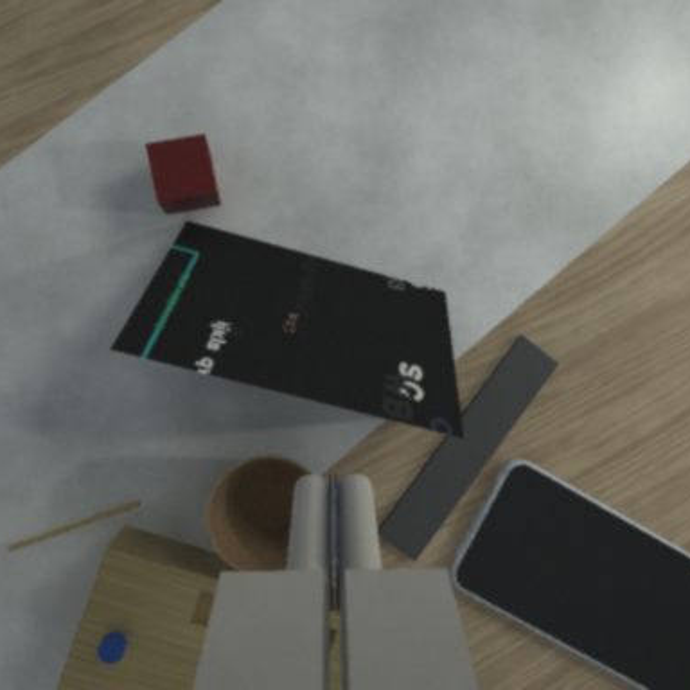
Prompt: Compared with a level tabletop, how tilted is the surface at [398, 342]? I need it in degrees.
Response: About 52 deg.

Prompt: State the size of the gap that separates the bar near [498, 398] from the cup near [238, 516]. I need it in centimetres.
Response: About 4 cm.

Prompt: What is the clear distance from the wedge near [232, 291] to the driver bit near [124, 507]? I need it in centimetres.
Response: About 8 cm.

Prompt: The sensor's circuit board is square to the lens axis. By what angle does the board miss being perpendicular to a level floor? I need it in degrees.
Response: About 83 deg.

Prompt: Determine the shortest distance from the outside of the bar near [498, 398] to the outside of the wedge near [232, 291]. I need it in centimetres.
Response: About 2 cm.

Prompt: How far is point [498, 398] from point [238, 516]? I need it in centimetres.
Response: About 15 cm.

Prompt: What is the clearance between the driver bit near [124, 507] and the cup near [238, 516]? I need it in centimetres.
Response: About 4 cm.

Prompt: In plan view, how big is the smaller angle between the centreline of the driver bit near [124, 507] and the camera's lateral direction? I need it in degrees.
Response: About 19 deg.

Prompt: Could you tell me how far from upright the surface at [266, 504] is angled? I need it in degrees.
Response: About 90 deg.

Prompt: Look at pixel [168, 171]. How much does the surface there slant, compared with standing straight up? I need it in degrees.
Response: About 90 deg.

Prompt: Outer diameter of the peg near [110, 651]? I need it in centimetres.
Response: About 1 cm.

